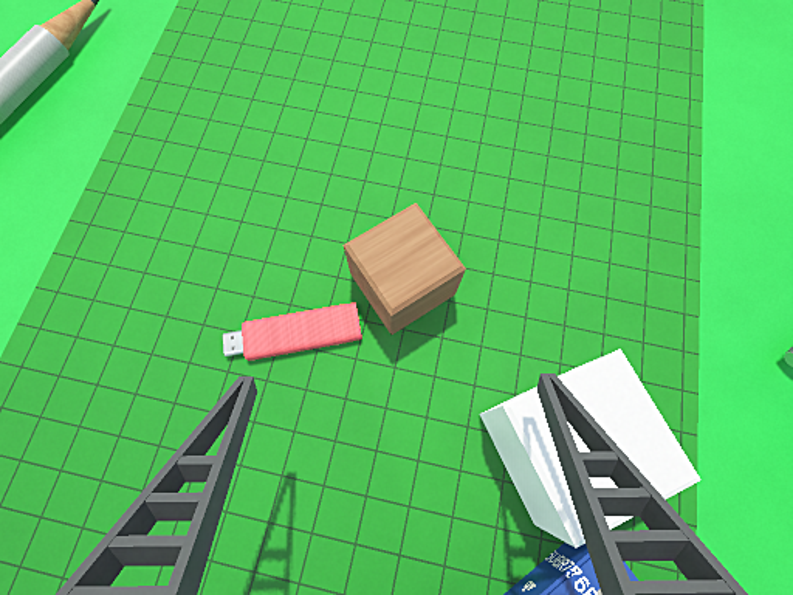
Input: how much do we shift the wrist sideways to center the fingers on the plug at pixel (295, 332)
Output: left by 3.4 centimeters
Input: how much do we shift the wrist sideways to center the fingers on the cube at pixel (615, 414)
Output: right by 5.6 centimeters
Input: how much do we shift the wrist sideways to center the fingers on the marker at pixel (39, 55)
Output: left by 14.5 centimeters
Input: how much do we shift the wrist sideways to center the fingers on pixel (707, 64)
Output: right by 13.8 centimeters
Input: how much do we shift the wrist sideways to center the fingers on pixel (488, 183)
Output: right by 3.7 centimeters
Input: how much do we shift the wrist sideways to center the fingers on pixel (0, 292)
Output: left by 14.4 centimeters
